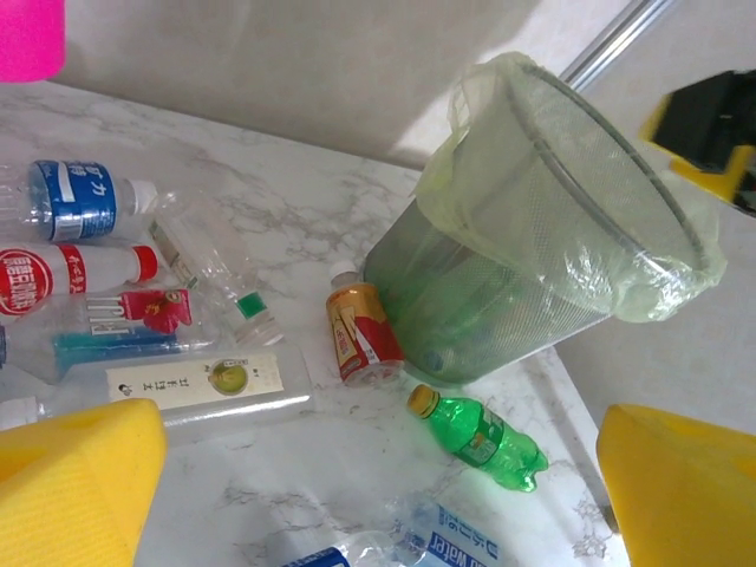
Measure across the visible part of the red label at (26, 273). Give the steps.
Real span ~ 4.2 cm
Opposite edges: (26, 251), (26, 311)
Span in the image = 311 - 251 = 60 px
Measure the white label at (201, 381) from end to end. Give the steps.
Real span ~ 11.9 cm
Opposite edges: (108, 392), (277, 373)
Span in the image = sqrt((277 - 108)**2 + (392 - 373)**2) = 170 px
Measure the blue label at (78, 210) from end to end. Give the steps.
Real span ~ 5.9 cm
Opposite edges: (72, 162), (82, 237)
Span in the image = sqrt((82 - 72)**2 + (237 - 162)**2) = 76 px
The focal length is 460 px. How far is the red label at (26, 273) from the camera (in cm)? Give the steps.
Depth = focal length * real span / span in the image = 460 * 4.2 / 60 = 32.2 cm
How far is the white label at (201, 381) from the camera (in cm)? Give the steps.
Depth = focal length * real span / span in the image = 460 * 11.9 / 170 = 32.2 cm
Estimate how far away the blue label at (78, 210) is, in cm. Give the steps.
Depth = focal length * real span / span in the image = 460 * 5.9 / 76 = 35.7 cm
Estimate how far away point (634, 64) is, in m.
0.721
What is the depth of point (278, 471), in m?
0.387
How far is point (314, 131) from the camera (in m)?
0.695
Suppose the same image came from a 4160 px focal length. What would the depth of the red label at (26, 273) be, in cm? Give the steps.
Depth = focal length * real span / span in the image = 4160 * 4.2 / 60 = 291.2 cm
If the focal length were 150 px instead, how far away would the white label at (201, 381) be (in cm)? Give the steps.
Depth = focal length * real span / span in the image = 150 * 11.9 / 170 = 10.5 cm
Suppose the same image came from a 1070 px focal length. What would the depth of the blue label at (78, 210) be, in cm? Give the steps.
Depth = focal length * real span / span in the image = 1070 * 5.9 / 76 = 83.1 cm
